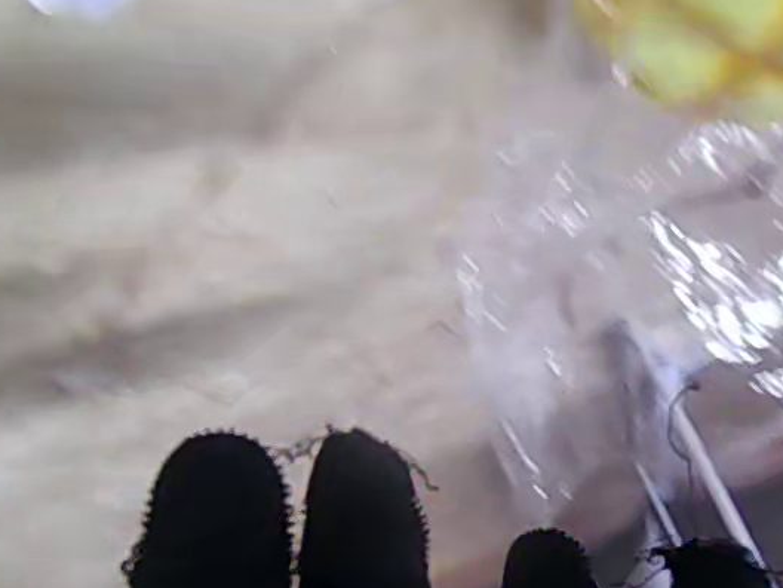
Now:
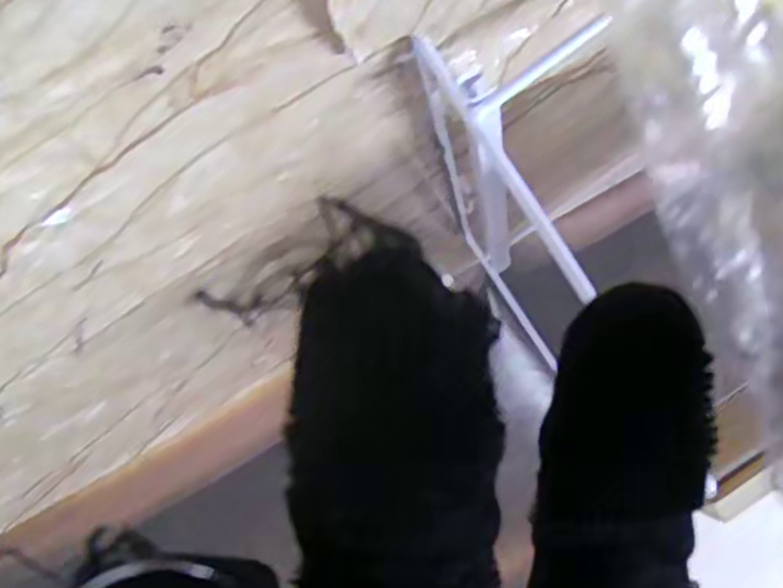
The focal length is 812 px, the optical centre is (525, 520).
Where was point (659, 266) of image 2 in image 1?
out of view
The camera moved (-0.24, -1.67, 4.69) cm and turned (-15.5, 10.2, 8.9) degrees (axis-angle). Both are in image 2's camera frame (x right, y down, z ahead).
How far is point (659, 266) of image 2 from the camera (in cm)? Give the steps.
In image 1: out of view, so can't triangulate
Estimated depth ~ 66.8 cm
